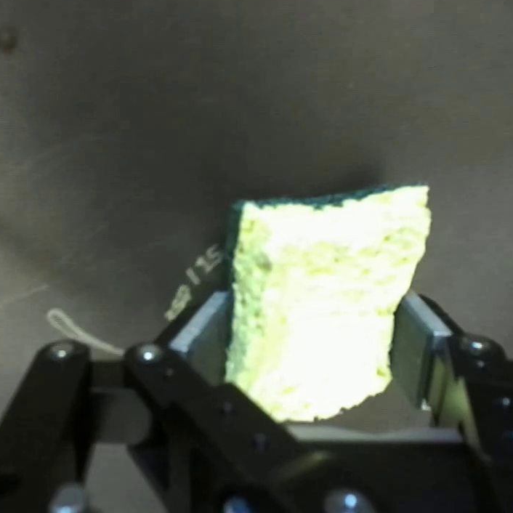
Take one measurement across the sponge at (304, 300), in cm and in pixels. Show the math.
True span ~ 4.7 cm
Edge pixels: (232, 296), (398, 306)
Span in pixels = sqrt((398 - 232)**2 + (306 - 296)**2) = 166 px
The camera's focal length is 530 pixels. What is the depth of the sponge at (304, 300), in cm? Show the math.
Distance from the camera = focal length * true span / span in pixels = 530 * 4.7 / 166 = 15.0 cm
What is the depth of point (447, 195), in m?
0.157
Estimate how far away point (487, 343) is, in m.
0.126
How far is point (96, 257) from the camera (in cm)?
14.8
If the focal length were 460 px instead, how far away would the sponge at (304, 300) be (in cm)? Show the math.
Distance from the camera = focal length * true span / span in pixels = 460 * 4.7 / 166 = 13.0 cm
